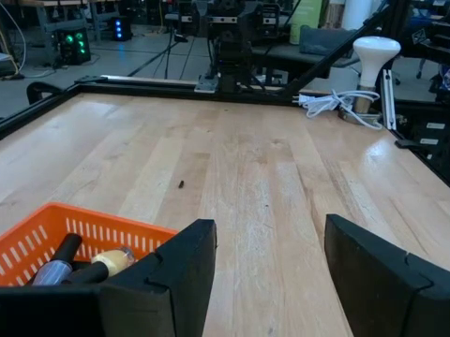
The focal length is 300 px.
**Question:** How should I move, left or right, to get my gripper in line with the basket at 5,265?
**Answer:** Pretty sure it's left.

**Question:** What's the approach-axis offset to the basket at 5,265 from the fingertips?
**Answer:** About 0.099 m, forward only.

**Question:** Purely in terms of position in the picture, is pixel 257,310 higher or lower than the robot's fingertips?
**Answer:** Pixel 257,310 is lower in the picture.

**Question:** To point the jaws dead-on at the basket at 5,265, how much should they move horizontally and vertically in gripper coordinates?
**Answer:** Move 0.196 m left and 0.094 m down.

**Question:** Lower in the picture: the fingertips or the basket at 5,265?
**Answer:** In the picture, the basket at 5,265 appears lower than the fingertips.

